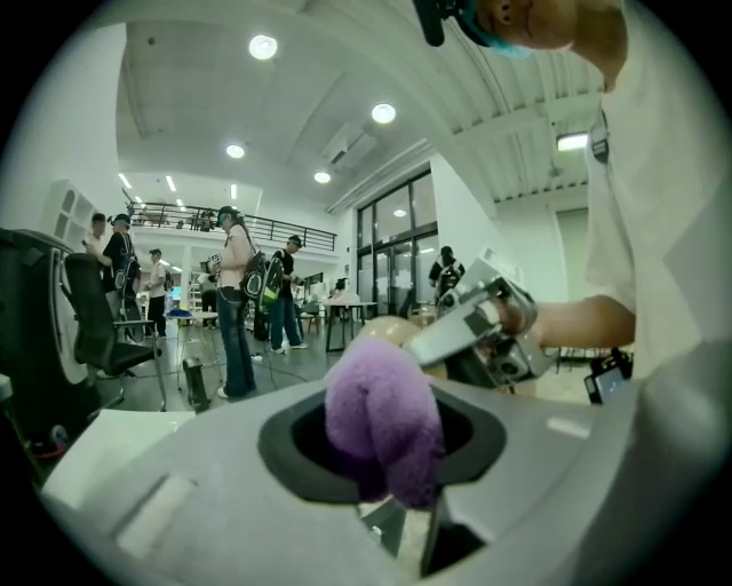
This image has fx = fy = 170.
(1) depth from camera for the spot at x=293, y=324
Solution: 2.66 meters
(2) Let me know the depth of the spot at x=277, y=235.
Solution: 5.39 meters
(3) The spot at x=293, y=324 and the spot at x=431, y=193: distance?
Solution: 4.49 meters
(4) By how much does the camera's distance to the spot at x=323, y=262 exceed its distance to the spot at x=332, y=348?
Solution: 3.95 meters
(5) distance camera the spot at x=302, y=187
Solution: 5.65 meters
